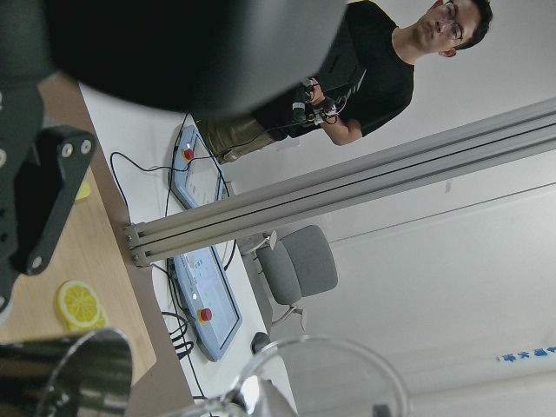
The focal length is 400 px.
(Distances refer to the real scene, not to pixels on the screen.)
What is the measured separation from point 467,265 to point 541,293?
445 millimetres

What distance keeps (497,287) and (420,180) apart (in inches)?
88.53

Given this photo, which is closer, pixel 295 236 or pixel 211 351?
pixel 211 351

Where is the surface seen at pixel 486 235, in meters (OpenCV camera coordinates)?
(1.220, 0.169, 2.365)

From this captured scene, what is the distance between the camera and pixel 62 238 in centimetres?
48.9

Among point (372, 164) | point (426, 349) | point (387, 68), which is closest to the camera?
point (372, 164)

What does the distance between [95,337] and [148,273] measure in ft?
1.71

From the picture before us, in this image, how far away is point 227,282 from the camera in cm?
112.0

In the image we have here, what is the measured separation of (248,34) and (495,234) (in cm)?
262.0

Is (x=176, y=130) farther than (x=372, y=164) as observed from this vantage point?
Yes

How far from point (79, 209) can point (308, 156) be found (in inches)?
79.87

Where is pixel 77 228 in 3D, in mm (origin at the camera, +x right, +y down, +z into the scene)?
(-259, 28, 518)

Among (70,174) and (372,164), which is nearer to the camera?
(70,174)

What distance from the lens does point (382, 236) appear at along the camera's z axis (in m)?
2.49

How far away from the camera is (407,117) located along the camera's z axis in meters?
2.33

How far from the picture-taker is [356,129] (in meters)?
1.62

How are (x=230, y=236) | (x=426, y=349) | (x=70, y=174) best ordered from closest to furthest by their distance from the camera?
(x=70, y=174), (x=230, y=236), (x=426, y=349)

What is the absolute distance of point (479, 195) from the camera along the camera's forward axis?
91.86 inches

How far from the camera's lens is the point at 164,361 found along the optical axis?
0.64m

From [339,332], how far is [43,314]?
7.985ft

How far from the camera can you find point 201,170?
3.831 feet

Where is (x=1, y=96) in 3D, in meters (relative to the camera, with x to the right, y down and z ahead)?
(-0.080, -0.032, 0.115)

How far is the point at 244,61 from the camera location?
0.07 meters
